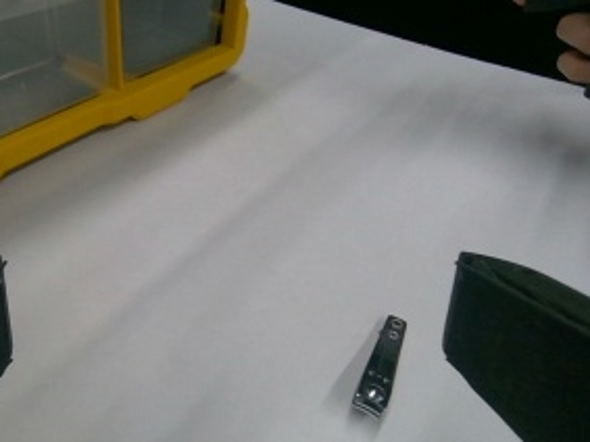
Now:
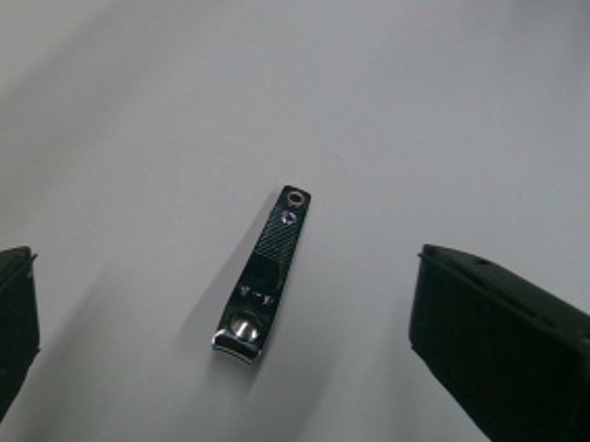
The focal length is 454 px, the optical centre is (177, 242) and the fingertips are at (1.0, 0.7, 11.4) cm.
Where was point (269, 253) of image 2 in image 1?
[384, 354]
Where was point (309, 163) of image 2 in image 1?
[403, 304]
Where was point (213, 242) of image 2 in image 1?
[343, 345]
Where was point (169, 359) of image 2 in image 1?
[321, 412]
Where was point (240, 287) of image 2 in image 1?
[368, 371]
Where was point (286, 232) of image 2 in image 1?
[393, 343]
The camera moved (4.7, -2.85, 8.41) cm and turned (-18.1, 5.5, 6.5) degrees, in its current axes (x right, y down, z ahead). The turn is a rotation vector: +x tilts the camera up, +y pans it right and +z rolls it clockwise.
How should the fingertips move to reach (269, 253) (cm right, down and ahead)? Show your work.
Same point in image 1: (384, 354)
Lens distortion: small
With the camera's turn undone = (384, 354) rotated by (18.1, -5.5, -6.5) degrees = (333, 187)
Disparity in y = 187 − 253 = -66 px
Pixels from centre = 187 − 242 = -55 px
Depth = (focal length × move down − pixels from centre × move ahead) ÷ disparity = (454 × (-2.85) − (-55) × 8.41) ÷ (-66) = (-1293.9 − (-462.55)) ÷ (-66) = -831.35 ÷ (-66) = 12.6 cm
Right of the camera = (x − centre x) × depth ÷ focal length = (269 − 177) × 12.6 ÷ 454 = 2.6 cm
Down from the camera = (y − centre y) × depth ÷ focal length = (253 − 242) × 12.6 ÷ 454 = 0.3 cm
From the fingertips = (right, down, depth) − fingertips = (2.6, 0.3, 12.6) − (1.0, 0.7, 11.4) = (1.6, -0.4, 1.2) cm
Between the fingers? maybe
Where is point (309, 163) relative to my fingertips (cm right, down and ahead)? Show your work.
Same point in image 1: (403, 304)
Lens distortion: small
With the camera's turn undone = (403, 304) rotated by (18.1, -5.5, -6.5) degrees = (351, 137)
Disparity in x = 351 − 309 = 42 px
Pixels from centre = 351 − 177 = 174 px
Depth = (focal length × move right − pixels from centre × move ahead) ÷ disparity = (454 × 4.7 − 174 × 8.41) ÷ 42 = (2133.8 − 1463.34) ÷ 42 = 670.46 ÷ 42 = 16.0 cm
Right of the camera = (x − centre x) × depth ÷ focal length = (309 − 177) × 16.0 ÷ 454 = 4.7 cm
Down from the camera = (y − centre y) × depth ÷ focal length = (163 − 242) × 16.0 ÷ 454 = -2.8 cm
From the fingertips = (right, down, depth) − fingertips = (4.7, -2.8, 16.0) − (1.0, 0.7, 11.4) = (3.7, -3.5, 4.6) cm
Between the fingers? no
